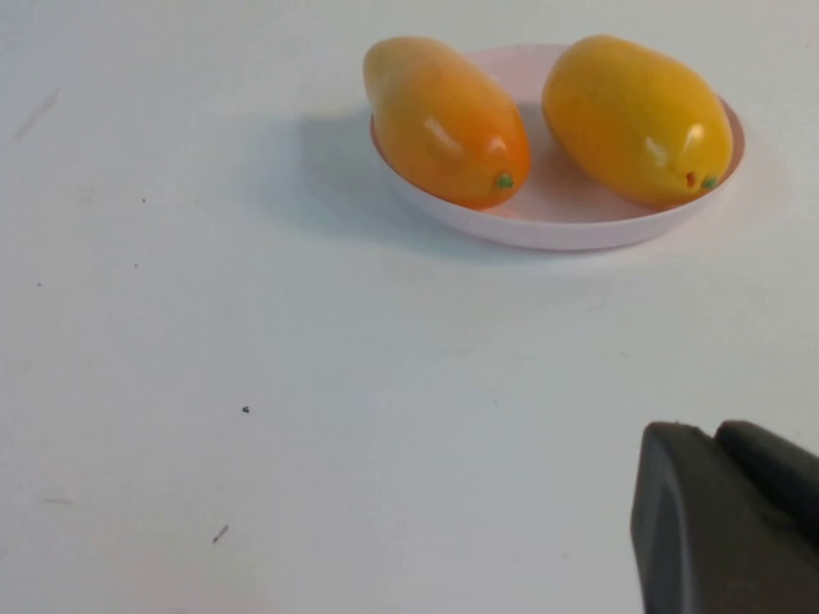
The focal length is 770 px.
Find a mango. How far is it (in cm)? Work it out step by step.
Position in the image: (641, 122)
Opposite edges: (601, 183), (675, 60)
Size in the image = sqrt((675 - 601)^2 + (183 - 60)^2) = 144 px
Actual size: about 6.5 cm
Distance = focal length * actual size / size in the image = 770 * 6.5 / 144 = 34.8 cm
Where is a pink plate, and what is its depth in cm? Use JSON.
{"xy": [561, 210], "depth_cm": 36.9}
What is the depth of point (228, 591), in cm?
23.0
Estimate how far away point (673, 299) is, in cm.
32.5
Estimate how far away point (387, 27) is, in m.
0.544
